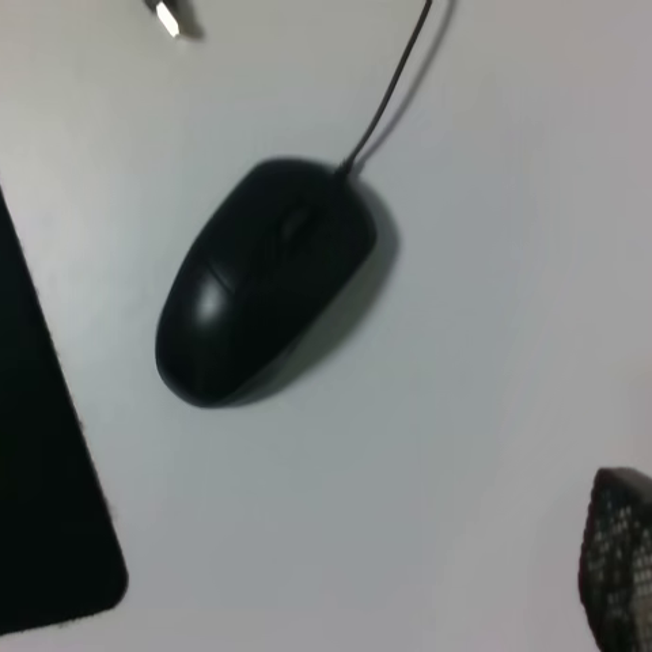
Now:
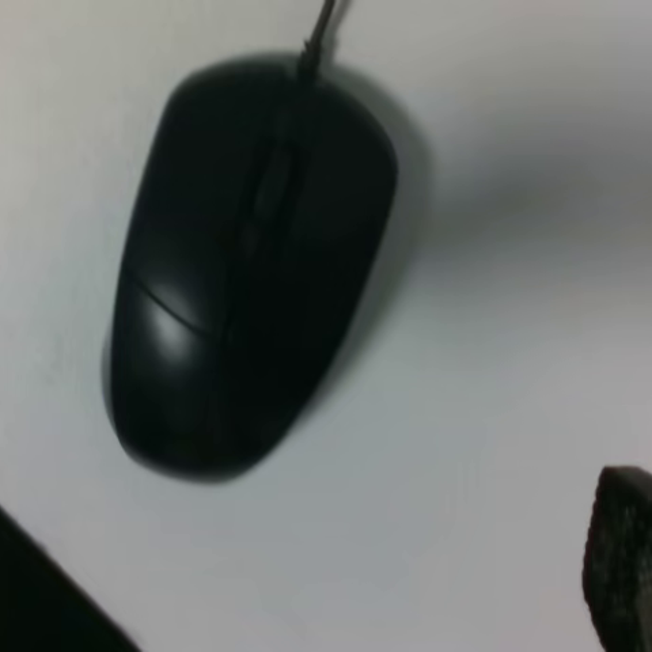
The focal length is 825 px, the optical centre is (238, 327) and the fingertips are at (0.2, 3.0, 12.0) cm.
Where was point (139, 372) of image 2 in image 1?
[183, 313]
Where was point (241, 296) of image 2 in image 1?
[253, 276]
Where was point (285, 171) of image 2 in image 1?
[303, 217]
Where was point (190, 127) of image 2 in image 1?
[257, 184]
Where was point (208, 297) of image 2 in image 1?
[235, 271]
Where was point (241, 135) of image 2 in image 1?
[284, 193]
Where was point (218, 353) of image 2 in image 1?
[229, 305]
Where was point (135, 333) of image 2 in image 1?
[189, 288]
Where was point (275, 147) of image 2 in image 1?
[303, 205]
